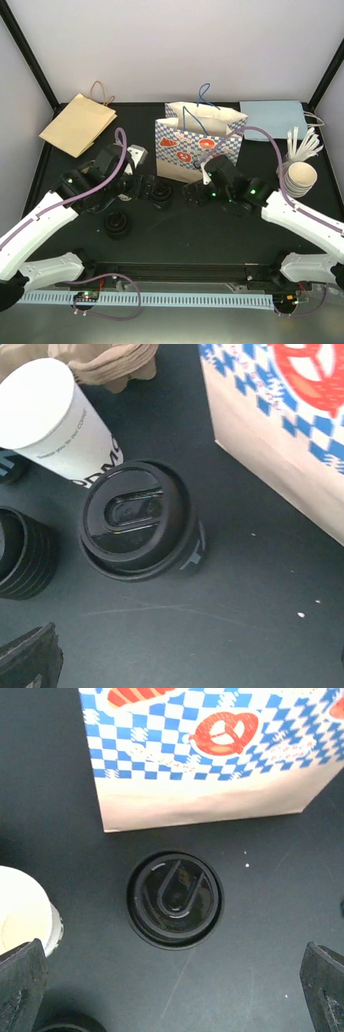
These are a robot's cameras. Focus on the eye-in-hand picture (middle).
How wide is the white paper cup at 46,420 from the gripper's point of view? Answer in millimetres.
77 mm

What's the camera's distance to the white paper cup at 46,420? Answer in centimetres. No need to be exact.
24 cm

